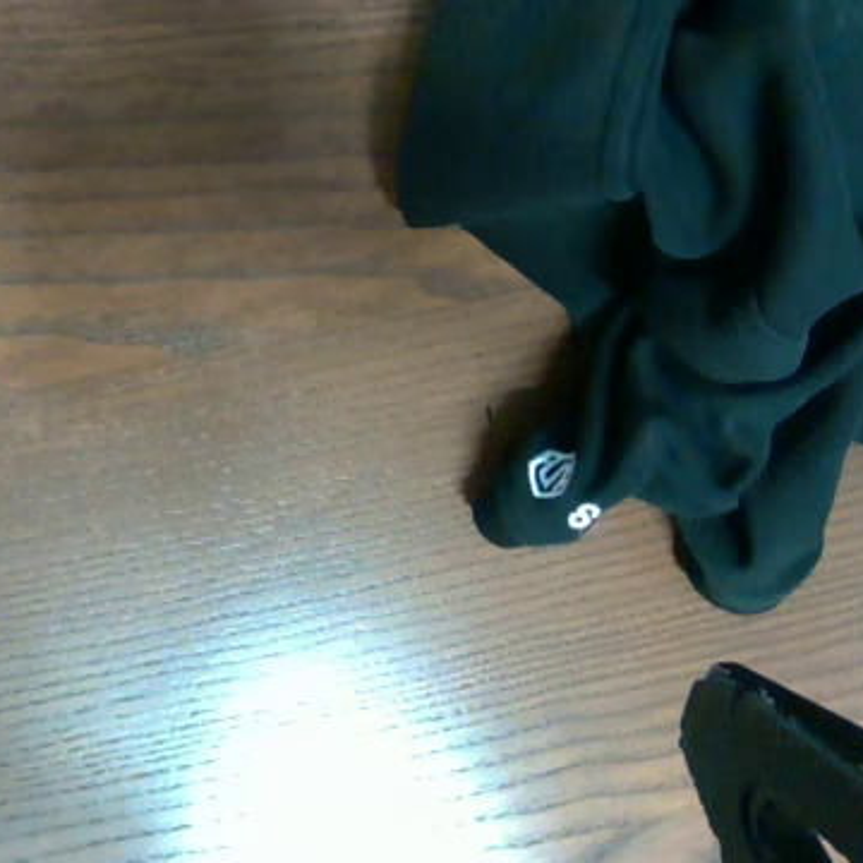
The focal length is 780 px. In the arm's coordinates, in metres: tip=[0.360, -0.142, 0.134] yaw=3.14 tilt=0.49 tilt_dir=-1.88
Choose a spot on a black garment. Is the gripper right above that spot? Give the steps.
Black garment: at (787, 212)
Spot straight below the gripper: (241, 547)
Error right in the picture ≈ 0.122 m
Error up in the picture ≈ 0.087 m
Picture right, in the arm's axes = (cos(yaw), sin(yaw)) = (cos(3.14), sin(3.14)) = (-1.000, 0.002)
Picture up, in the arm's axes = (-sin(yaw), cos(yaw)) = (-0.002, -1.000)
Move = error right × picture right + error up × picture up = 0.122 × (-1.000, 0.002) + 0.087 × (-0.002, -1.000) = (-0.122, -0.087) m
New position = tip + move = (0.360, -0.142) + (-0.122, -0.087) = (0.238, -0.229) m
Distance to move = √((-0.122)² + (-0.087)²) = 0.150 m
Lined up (within 0.02 m)? 0.150 ≥ 0.02, so no
